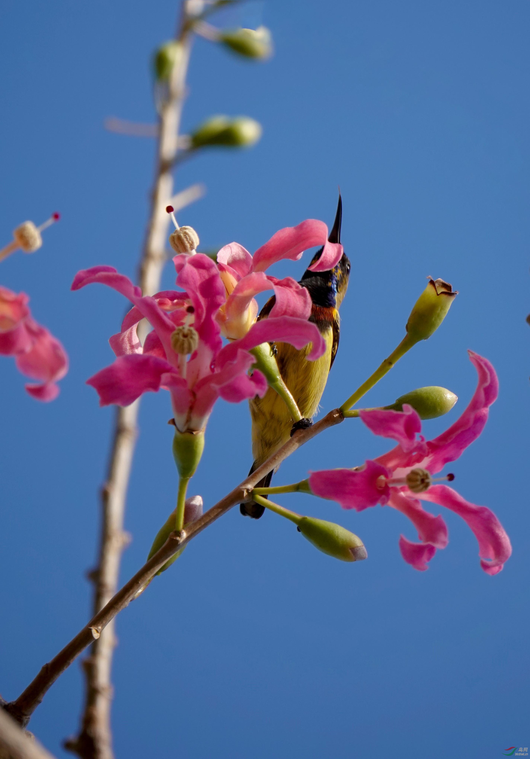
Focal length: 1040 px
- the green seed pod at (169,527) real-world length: 2.9 cm
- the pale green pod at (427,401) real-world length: 2.5 cm
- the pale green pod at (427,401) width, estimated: 1.0 cm
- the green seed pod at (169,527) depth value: 33.3 cm
